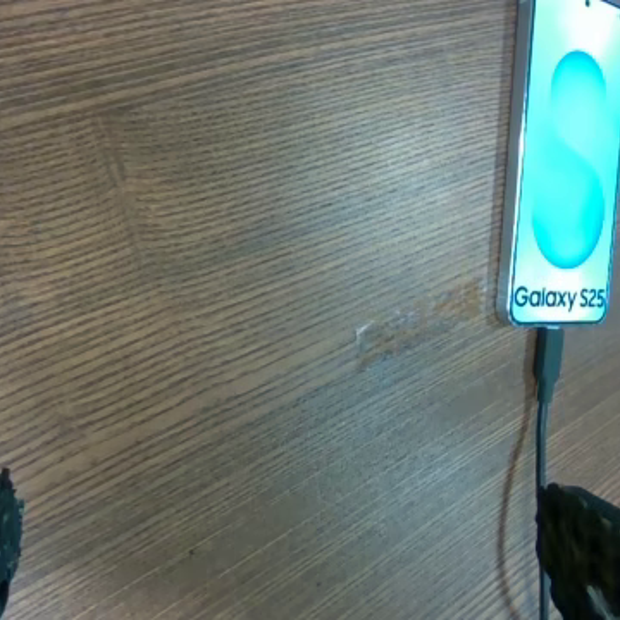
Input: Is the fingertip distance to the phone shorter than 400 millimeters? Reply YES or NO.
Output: YES
